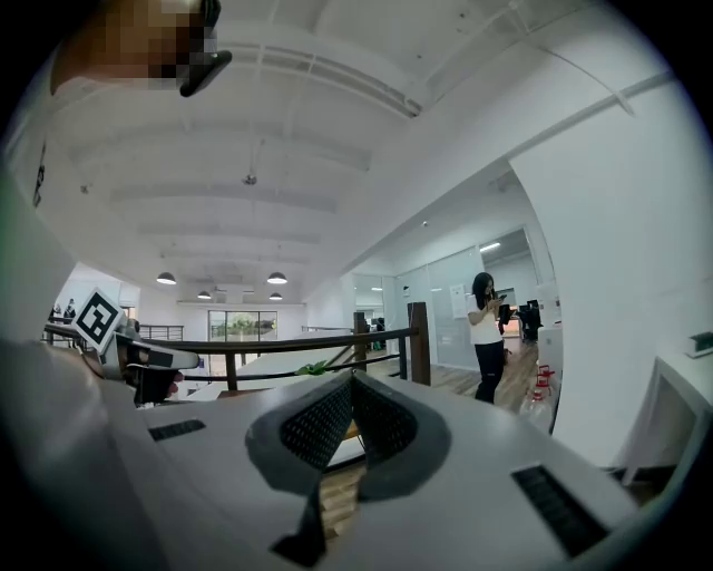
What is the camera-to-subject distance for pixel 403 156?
5.496 feet

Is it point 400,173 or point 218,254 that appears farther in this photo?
point 218,254

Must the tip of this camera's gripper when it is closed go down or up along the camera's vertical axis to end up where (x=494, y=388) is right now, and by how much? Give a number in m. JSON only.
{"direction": "down", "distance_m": 0.940}

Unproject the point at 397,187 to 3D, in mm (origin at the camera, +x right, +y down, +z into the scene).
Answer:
(495, -1225, 1819)

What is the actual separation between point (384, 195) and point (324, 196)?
161.3cm

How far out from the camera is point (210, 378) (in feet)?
2.553

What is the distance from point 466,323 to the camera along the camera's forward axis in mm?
2843

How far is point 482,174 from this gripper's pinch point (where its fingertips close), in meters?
1.608

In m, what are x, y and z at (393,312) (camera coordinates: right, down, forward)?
(1.011, 0.623, 4.423)

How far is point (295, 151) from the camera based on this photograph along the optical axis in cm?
201.8

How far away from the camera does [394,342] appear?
13.137 feet

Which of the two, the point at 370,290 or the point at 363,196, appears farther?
the point at 370,290

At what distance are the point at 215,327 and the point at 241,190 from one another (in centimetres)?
545.2

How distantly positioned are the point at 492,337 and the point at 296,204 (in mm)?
3937

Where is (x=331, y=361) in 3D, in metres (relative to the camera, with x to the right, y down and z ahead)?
(-0.380, 1.115, 2.468)

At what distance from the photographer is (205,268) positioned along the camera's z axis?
4.558 meters

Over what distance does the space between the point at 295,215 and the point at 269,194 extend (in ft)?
2.597

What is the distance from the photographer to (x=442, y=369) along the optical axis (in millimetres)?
2998

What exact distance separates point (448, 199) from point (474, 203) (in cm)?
207.7

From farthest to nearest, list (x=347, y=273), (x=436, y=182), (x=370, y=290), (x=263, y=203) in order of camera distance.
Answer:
(x=370, y=290) → (x=347, y=273) → (x=263, y=203) → (x=436, y=182)

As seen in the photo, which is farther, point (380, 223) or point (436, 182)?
point (380, 223)

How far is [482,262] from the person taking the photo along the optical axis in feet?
8.572

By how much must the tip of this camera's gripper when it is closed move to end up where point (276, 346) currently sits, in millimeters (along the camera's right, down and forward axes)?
(-509, 316, 902)

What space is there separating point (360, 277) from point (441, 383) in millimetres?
3002

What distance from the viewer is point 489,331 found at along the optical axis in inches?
55.19

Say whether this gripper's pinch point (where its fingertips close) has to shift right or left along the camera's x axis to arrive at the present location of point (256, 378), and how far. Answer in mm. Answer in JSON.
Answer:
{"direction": "left", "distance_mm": 633}

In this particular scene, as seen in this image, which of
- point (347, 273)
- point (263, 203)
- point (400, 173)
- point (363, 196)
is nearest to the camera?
point (400, 173)
